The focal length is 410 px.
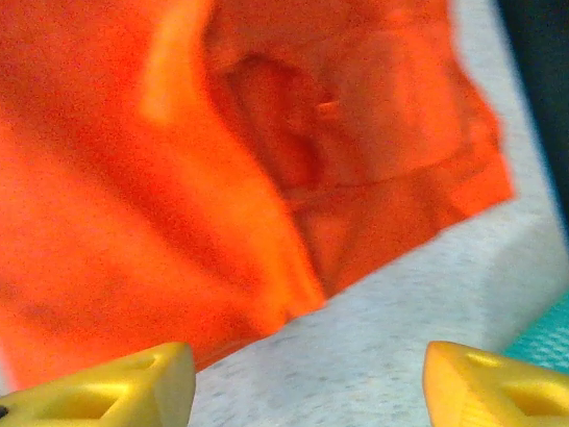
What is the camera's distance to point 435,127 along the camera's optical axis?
12.23 inches

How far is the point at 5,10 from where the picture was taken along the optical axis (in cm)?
19.3

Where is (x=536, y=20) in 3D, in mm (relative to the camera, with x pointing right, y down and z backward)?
(253, -194, -394)

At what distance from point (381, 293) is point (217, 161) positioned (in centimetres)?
15.8

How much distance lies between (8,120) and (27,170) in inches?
0.97

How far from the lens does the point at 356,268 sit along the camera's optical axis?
280mm

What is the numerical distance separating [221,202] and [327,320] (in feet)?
0.364

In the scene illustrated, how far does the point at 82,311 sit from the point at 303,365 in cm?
13.4

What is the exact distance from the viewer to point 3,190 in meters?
0.191

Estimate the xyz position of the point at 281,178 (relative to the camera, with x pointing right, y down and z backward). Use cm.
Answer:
(-0.1, -2.2, -25.6)

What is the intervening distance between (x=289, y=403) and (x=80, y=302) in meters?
0.136

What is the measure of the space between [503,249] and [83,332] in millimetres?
344

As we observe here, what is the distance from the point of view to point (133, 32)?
0.216 meters

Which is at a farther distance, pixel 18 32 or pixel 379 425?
pixel 379 425

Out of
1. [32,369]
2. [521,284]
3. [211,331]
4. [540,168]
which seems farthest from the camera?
[540,168]

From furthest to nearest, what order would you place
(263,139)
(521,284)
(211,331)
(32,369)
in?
1. (521,284)
2. (263,139)
3. (211,331)
4. (32,369)

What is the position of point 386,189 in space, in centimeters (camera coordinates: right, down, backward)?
(7.4, -1.8, -29.3)

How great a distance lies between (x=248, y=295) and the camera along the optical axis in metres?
0.223

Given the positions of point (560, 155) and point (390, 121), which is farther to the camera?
point (560, 155)

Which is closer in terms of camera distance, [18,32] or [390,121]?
[18,32]

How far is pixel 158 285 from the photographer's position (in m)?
0.210

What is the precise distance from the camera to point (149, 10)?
0.706ft

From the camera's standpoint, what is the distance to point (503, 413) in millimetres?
59
